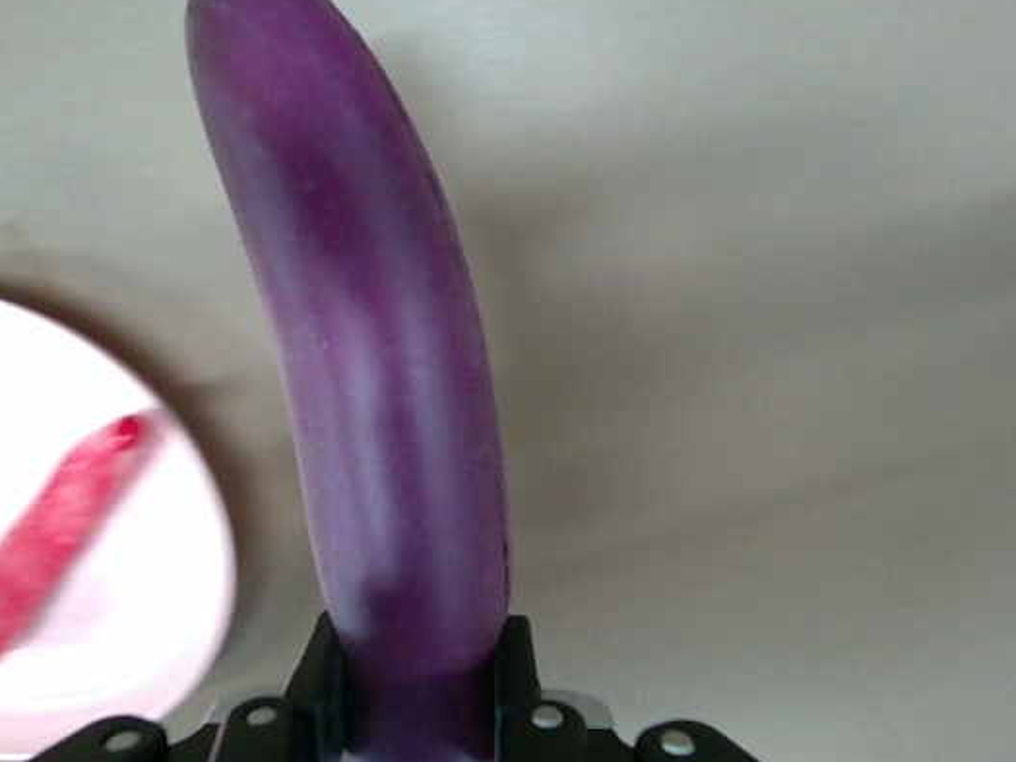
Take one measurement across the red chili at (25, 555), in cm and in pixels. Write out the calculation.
Physical size ≈ 2.6 cm
Endpoints: (3, 537), (59, 583)
Size in the image = √((59 − 3)² + (583 − 537)²) = 72 px
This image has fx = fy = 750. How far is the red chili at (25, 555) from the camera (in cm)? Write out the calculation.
Depth = focal length × physical size / size in the image = 750 × 2.6 / 72 = 27.1 cm
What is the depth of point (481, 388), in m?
0.139
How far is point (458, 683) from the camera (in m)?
0.140
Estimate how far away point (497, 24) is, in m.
0.239
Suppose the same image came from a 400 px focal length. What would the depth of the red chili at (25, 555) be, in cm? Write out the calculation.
Depth = focal length × physical size / size in the image = 400 × 2.6 / 72 = 14.4 cm
